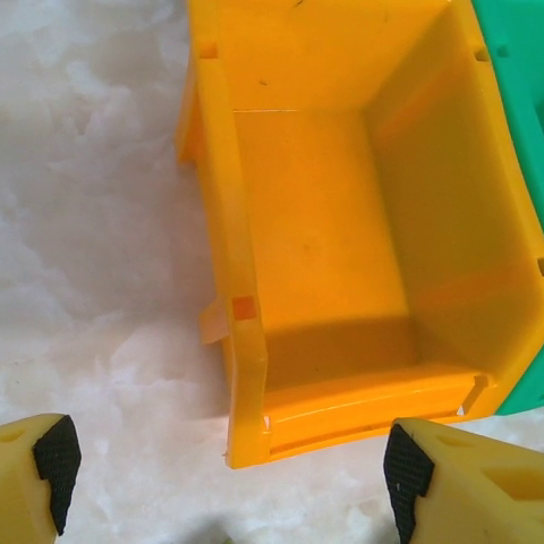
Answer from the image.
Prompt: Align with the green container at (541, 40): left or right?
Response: right

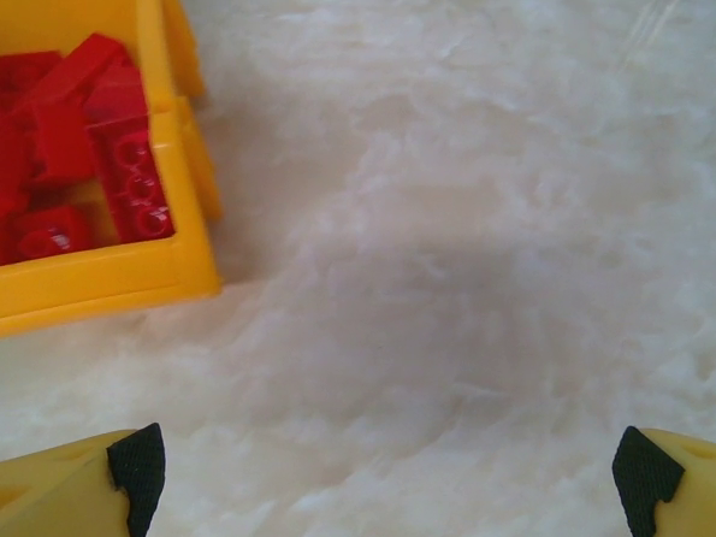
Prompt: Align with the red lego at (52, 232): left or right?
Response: left

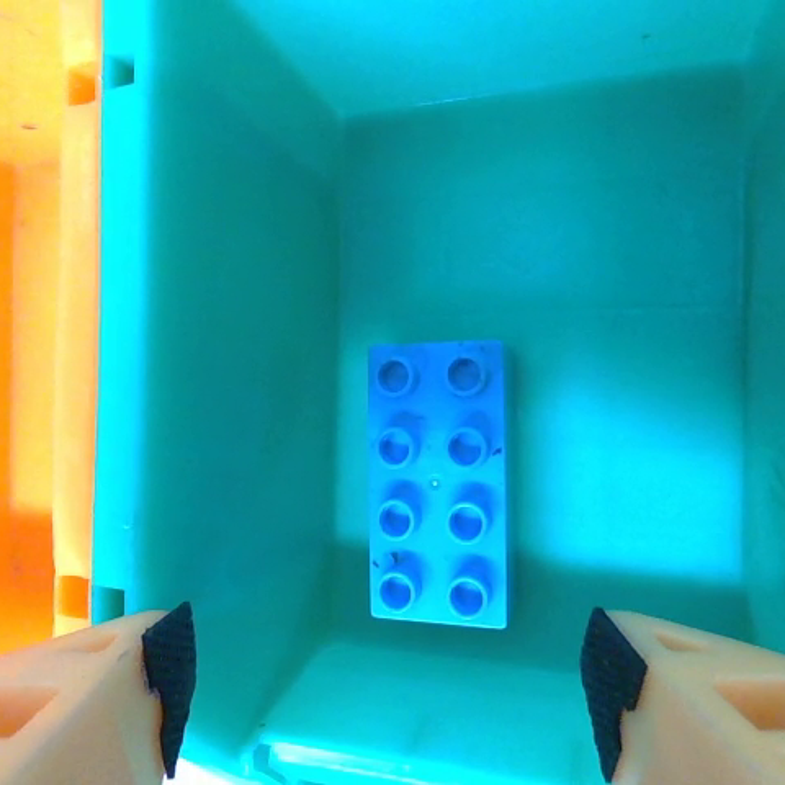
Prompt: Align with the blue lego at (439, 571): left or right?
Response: right

